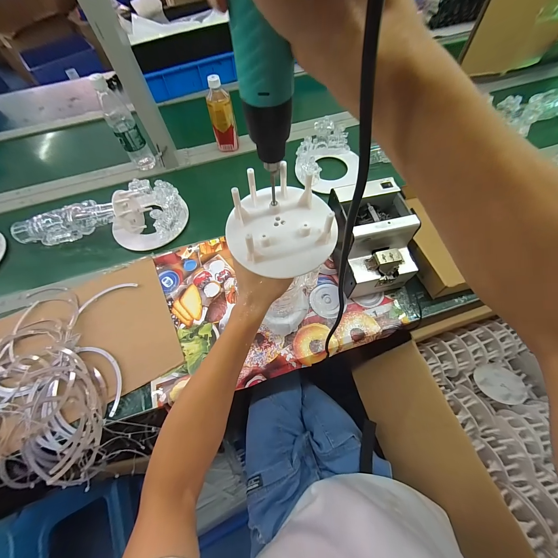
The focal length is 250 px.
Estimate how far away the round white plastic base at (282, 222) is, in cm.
22.8
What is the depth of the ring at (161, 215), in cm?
61.5
